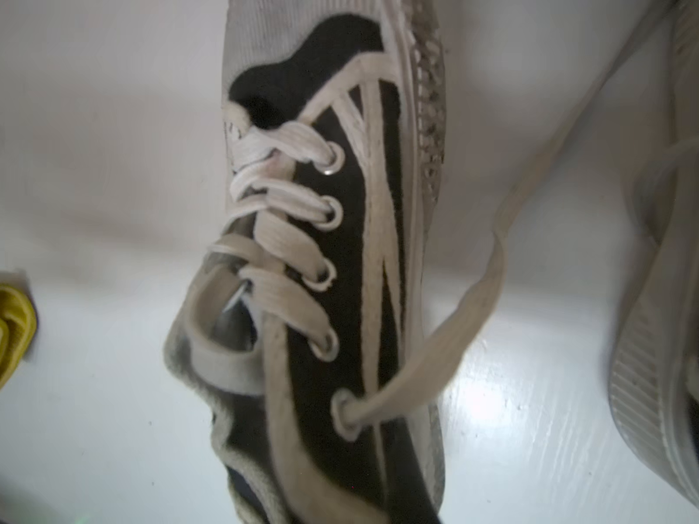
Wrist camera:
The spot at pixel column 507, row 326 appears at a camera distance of 14.2 cm.
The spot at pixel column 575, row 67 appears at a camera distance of 12.0 cm.
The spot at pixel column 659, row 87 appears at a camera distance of 11.3 cm.
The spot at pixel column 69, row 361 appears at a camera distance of 22.4 cm.
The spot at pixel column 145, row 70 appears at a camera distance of 18.0 cm.
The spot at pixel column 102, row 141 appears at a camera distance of 19.4 cm.
